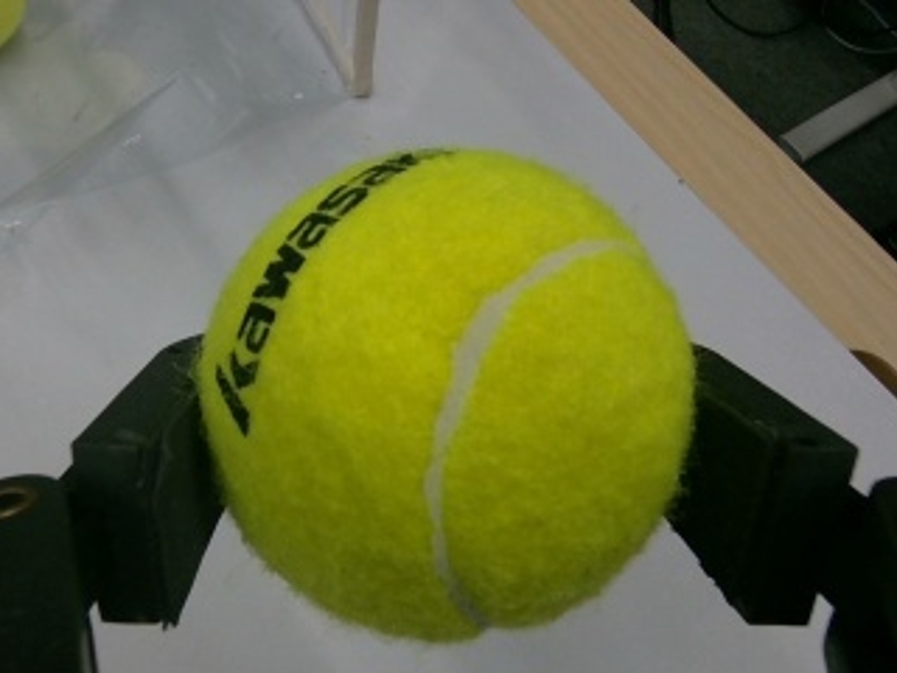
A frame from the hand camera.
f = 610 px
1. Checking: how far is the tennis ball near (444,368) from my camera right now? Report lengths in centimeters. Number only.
6
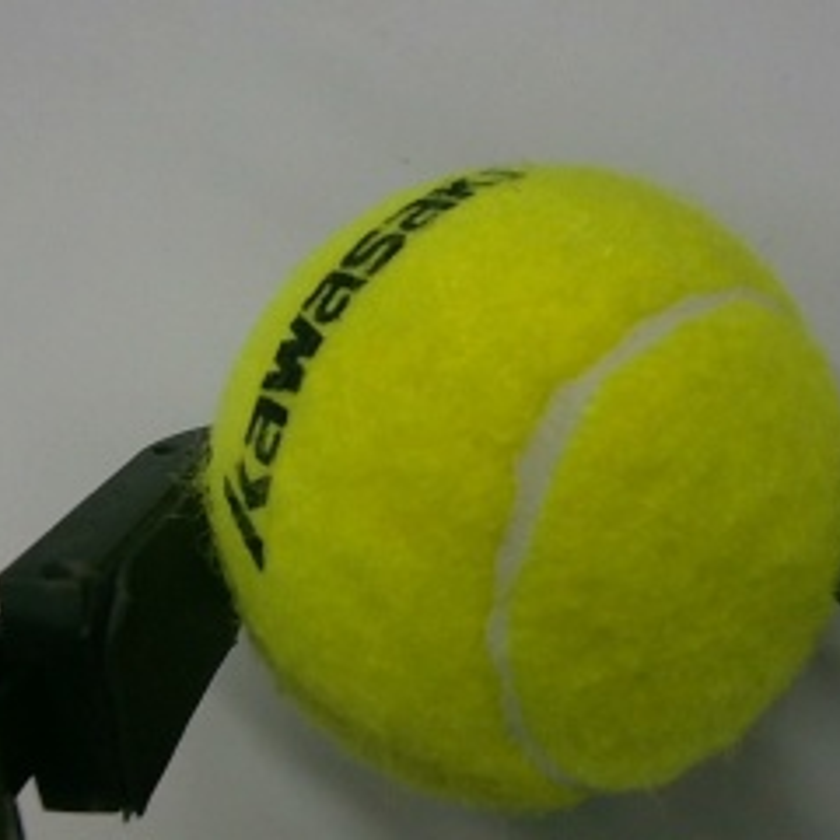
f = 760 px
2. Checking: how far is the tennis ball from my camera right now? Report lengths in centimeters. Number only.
5
